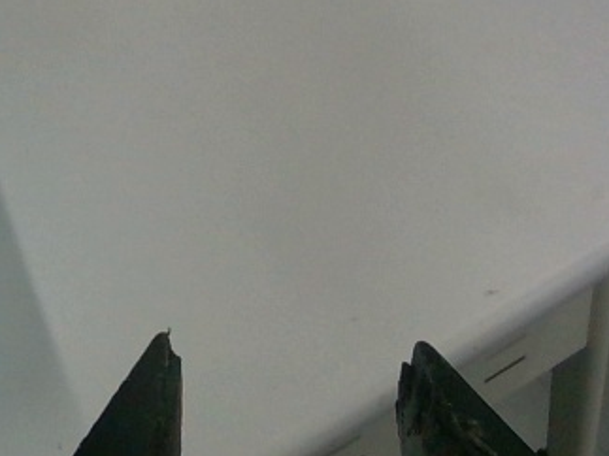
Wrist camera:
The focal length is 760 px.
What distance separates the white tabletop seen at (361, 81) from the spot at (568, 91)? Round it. Approximately 11 cm
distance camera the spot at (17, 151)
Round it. Approximately 42 cm
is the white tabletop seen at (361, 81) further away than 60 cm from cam No
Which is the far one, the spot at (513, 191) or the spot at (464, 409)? The spot at (513, 191)
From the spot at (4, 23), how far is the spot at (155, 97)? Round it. Approximately 14 cm
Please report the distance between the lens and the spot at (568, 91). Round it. Approximately 43 cm
